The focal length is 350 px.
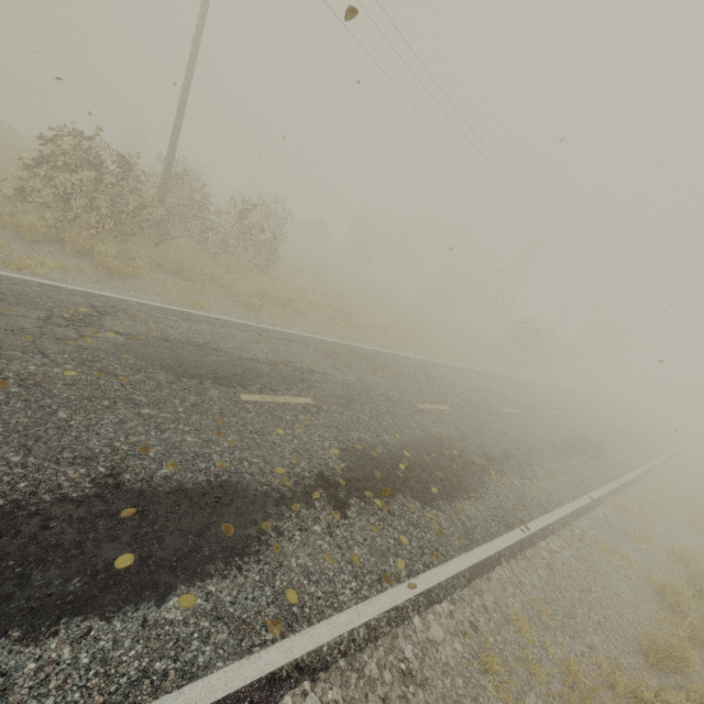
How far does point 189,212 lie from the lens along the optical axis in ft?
44.3

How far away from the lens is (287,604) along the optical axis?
11.4 ft

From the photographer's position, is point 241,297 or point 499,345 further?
point 499,345

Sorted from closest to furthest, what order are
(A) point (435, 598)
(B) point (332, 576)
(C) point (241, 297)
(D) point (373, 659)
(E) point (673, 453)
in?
1. (D) point (373, 659)
2. (B) point (332, 576)
3. (A) point (435, 598)
4. (C) point (241, 297)
5. (E) point (673, 453)

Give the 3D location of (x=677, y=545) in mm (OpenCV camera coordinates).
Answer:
(8354, 4962, 9047)

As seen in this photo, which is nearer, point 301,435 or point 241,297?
point 301,435

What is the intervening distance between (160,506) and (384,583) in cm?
270

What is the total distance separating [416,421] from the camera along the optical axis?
8.41 meters

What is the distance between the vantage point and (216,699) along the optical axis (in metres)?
2.65

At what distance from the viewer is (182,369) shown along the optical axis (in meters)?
5.99

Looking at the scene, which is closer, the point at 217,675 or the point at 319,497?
the point at 217,675

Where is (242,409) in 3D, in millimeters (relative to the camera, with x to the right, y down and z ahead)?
(-1783, 941, 5734)

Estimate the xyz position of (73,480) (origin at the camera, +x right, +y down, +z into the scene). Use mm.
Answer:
(-2771, 1274, 3498)

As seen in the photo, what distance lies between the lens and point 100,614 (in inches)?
108

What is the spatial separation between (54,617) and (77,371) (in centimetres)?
321

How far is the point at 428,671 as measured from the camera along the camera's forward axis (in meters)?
3.68

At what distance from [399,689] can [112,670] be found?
101 inches

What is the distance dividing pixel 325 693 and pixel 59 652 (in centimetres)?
211

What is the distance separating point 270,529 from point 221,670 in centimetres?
135

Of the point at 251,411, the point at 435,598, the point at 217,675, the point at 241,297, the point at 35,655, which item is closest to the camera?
the point at 35,655

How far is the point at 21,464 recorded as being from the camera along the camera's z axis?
3396 millimetres
